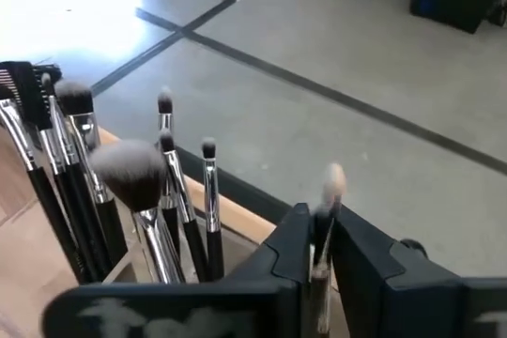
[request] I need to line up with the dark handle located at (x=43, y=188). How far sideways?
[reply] left by 121mm
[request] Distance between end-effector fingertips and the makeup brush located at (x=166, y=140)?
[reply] approx. 68mm
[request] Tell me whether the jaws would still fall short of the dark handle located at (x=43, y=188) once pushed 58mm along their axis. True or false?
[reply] false
